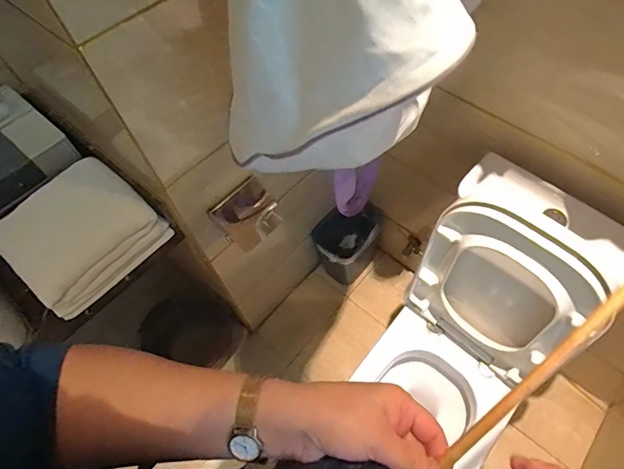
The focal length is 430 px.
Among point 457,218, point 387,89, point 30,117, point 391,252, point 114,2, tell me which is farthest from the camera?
point 391,252

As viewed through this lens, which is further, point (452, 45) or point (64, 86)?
point (64, 86)

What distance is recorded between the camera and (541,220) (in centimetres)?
77.9

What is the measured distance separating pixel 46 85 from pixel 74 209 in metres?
0.34

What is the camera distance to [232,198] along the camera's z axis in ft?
3.17

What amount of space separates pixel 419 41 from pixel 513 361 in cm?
91.8

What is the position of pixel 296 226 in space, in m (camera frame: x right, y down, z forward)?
(-0.041, -0.023, 1.341)

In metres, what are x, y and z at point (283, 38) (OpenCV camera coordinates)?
(-0.020, -0.146, 0.323)

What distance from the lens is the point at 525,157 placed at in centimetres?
105.6

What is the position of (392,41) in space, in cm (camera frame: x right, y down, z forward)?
(5.1, -11.9, 26.2)

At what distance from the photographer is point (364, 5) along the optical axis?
0.26m

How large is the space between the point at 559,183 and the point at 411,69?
0.95m

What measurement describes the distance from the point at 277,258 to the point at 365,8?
1.16 metres

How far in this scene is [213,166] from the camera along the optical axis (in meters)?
0.89

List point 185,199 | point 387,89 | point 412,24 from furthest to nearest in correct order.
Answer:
point 185,199
point 387,89
point 412,24

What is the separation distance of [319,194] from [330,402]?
973 millimetres

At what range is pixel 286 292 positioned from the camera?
156.2 centimetres

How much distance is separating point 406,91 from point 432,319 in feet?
2.87

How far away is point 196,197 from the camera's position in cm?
90.8

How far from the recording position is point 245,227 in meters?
1.02

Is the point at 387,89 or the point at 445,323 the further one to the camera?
the point at 445,323

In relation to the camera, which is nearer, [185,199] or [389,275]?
[185,199]

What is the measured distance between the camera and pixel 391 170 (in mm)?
1412
